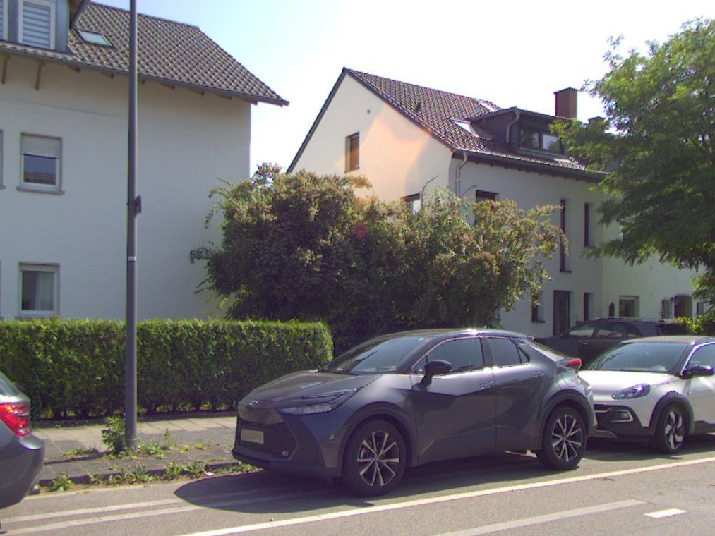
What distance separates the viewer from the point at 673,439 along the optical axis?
9.05 meters

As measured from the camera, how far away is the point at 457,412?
7.17m

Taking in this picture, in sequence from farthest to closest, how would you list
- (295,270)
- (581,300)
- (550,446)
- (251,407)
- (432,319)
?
(581,300)
(432,319)
(295,270)
(550,446)
(251,407)

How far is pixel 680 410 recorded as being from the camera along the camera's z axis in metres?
9.56

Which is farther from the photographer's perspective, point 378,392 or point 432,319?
point 432,319

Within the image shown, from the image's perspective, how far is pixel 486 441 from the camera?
848 centimetres

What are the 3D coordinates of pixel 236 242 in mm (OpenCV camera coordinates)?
(-2650, -536, 14901)

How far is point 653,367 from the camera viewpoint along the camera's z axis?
30.9ft

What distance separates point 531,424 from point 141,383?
19.2 feet

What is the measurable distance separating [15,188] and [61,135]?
158 centimetres

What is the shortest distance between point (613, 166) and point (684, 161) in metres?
4.48

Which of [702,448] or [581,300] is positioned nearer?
[702,448]

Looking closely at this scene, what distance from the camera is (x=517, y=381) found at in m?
7.68

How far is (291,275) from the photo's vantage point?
14008mm

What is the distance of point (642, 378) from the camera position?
9.24 meters

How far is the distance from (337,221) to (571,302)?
12942mm

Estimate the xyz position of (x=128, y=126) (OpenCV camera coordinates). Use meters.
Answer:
(-2.65, -1.56, 7.90)

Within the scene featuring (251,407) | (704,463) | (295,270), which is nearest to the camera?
(251,407)

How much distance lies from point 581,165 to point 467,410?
1943 cm

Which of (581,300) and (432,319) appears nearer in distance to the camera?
(432,319)

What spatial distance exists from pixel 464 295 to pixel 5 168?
33.6ft

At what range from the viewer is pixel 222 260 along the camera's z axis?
15.7 meters

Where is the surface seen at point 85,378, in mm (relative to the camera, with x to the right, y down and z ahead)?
(-4014, 1564, 9844)
